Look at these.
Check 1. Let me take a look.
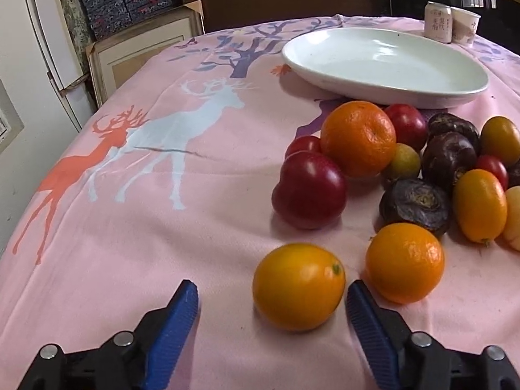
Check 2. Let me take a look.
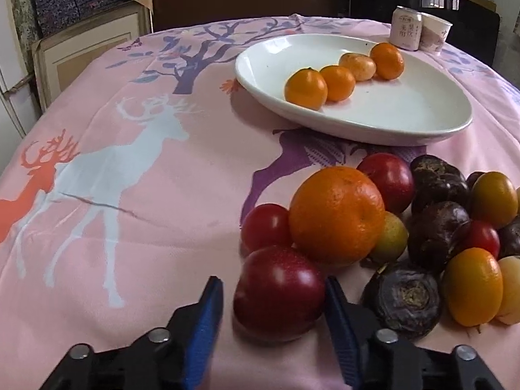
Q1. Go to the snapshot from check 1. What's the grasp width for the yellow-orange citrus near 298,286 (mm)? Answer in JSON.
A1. {"answer_mm": 37}

